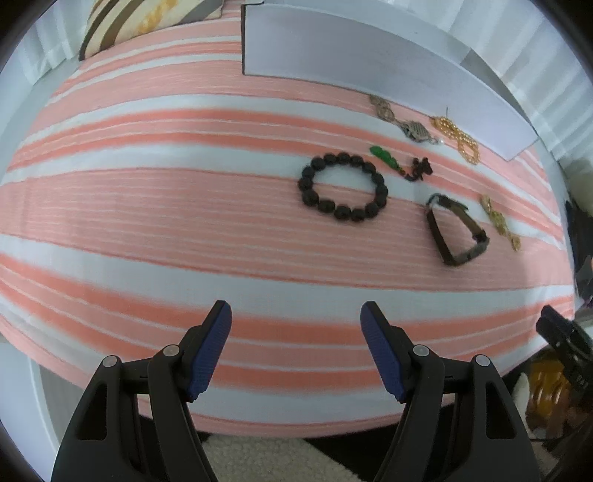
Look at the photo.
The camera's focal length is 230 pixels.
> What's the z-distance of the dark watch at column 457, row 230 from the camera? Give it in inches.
Depth: 7.7 in.
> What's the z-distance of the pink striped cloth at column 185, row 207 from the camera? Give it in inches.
Depth: 6.3 in.
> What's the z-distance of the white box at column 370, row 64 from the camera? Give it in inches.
Depth: 7.4 in.
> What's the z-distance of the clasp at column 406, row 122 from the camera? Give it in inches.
Depth: 8.6 in.
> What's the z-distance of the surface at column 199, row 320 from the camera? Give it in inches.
Depth: 5.5 in.
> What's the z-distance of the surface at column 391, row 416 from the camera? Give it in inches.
Depth: 5.3 in.
